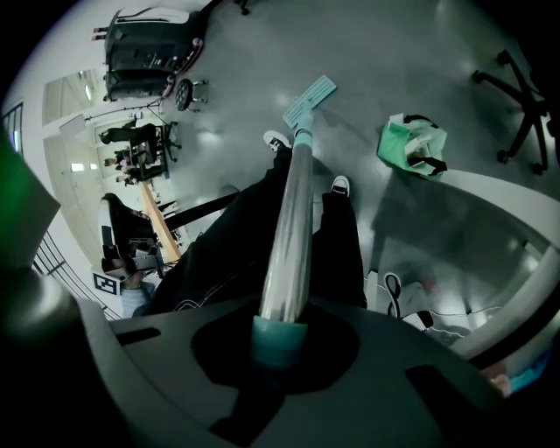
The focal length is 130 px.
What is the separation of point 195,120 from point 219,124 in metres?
0.53

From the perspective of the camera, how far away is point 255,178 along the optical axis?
104.1 centimetres

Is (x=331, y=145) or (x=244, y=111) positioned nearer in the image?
(x=331, y=145)

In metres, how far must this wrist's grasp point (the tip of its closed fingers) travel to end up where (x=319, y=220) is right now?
0.83

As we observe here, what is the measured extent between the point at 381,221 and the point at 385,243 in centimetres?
15.0

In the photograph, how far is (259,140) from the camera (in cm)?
86.8

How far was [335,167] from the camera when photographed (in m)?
0.69

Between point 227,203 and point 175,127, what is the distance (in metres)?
1.77

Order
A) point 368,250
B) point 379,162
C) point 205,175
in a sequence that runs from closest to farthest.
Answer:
point 379,162 < point 368,250 < point 205,175

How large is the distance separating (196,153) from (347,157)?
66.51 inches

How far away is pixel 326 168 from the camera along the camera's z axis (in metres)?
0.72

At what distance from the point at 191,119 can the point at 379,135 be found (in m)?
1.93

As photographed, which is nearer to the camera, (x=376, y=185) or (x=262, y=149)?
(x=376, y=185)

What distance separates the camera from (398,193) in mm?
550

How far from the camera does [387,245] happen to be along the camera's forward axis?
67.9cm

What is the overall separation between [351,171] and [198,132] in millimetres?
1648

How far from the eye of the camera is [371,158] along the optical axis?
0.56 m

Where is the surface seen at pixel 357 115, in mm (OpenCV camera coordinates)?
(394, -563, 502)

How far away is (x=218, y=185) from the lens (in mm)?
1380

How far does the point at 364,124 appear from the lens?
19.95 inches

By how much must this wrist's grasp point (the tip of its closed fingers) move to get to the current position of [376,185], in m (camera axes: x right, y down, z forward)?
(0.522, -0.268, 0.494)

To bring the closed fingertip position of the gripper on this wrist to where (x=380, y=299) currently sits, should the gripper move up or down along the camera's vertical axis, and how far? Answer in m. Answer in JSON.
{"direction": "down", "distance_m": 0.537}

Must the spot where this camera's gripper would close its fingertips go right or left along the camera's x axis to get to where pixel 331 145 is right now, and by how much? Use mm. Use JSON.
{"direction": "right", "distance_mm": 291}

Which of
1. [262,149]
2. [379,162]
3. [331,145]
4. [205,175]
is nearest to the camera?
[379,162]

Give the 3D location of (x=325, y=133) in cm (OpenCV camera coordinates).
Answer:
(25.1, -51.6, 63.5)

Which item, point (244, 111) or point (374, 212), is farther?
point (244, 111)

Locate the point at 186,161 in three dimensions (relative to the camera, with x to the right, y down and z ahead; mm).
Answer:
(-1379, -940, 1600)
